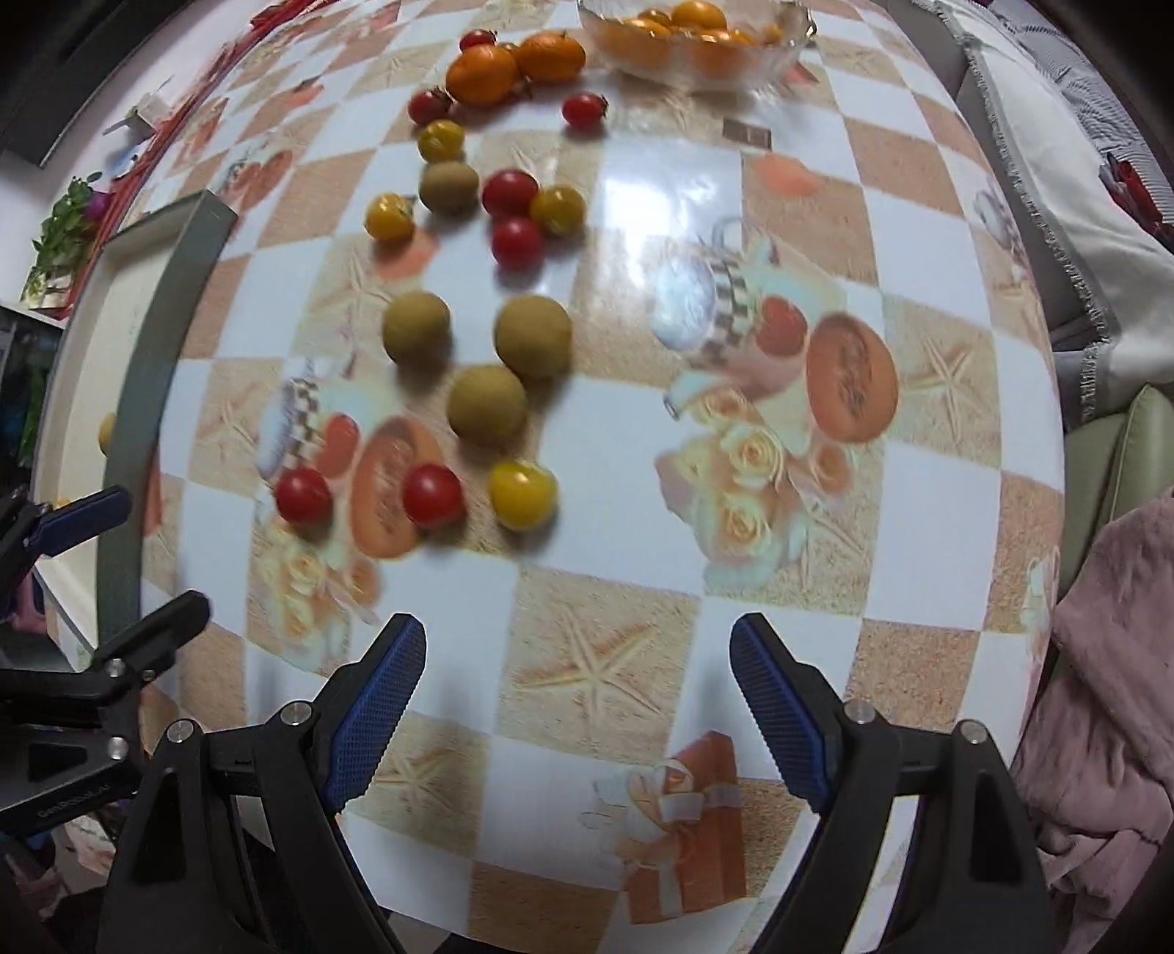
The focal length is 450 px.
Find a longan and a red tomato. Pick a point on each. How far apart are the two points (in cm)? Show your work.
Longan: pixel (487, 406), depth ≈ 13.7 cm
Red tomato: pixel (434, 497), depth ≈ 14.0 cm
Difference in the image plane ≈ 3.4 cm
Depth difference = 14.0 - 13.7 = 0.3 cm
Total distance = sqrt(difference in the image plane^2 + depth difference^2) = sqrt(3.4^2 + 0.3^2) = 3.4 cm
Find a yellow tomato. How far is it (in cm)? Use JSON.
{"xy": [523, 494], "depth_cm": 13.7}
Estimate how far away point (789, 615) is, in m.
0.141
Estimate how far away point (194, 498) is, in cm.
17.2
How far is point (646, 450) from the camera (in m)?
0.151
